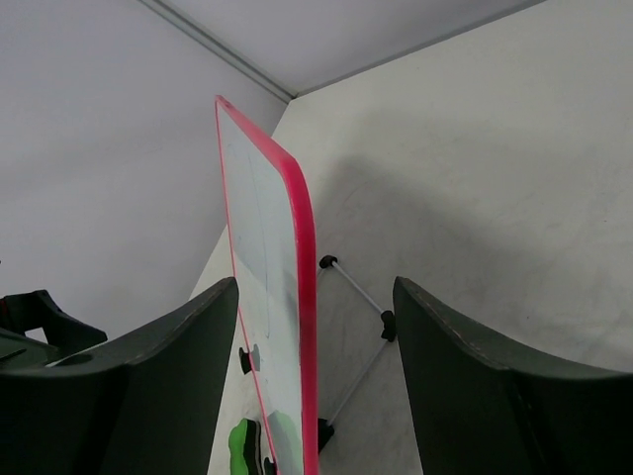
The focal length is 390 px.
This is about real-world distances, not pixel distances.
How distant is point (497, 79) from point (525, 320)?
0.23 meters

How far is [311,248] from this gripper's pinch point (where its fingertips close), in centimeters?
2.8

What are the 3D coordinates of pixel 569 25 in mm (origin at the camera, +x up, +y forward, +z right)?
(177, 311, 205)

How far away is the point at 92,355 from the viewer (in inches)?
3.00

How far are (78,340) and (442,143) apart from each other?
50.9cm

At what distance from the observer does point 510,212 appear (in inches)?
10.85

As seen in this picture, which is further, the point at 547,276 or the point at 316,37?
the point at 316,37

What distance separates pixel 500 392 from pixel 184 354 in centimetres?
6.8

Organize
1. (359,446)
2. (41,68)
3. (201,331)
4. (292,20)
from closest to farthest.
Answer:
(201,331) < (359,446) < (292,20) < (41,68)

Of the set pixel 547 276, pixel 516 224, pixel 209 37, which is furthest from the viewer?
pixel 209 37

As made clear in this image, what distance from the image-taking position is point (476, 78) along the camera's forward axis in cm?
37.4

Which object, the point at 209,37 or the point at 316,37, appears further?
the point at 209,37

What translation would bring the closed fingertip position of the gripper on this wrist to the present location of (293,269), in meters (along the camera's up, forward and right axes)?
(0.008, -0.013, -0.007)

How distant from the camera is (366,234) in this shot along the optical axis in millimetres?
409

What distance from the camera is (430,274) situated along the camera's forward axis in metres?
0.31

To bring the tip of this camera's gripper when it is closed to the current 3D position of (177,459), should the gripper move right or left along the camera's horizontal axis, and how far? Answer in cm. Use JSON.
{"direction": "left", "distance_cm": 3.1}

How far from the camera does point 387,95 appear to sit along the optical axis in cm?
50.6

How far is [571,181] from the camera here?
0.818 ft

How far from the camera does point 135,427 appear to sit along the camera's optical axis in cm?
6.7

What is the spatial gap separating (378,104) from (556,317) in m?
0.38

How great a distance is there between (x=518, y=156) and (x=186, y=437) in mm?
293

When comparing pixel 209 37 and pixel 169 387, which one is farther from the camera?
pixel 209 37

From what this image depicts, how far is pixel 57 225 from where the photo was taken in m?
0.78

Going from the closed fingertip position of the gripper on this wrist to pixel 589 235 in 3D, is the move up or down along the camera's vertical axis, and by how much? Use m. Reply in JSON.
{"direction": "up", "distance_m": 0.022}

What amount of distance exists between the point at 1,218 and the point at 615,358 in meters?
0.94

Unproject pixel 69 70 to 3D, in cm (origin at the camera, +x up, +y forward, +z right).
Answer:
(33.1, 73.6, -47.8)

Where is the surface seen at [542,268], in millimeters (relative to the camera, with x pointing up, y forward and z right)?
(-16, 239, 140)
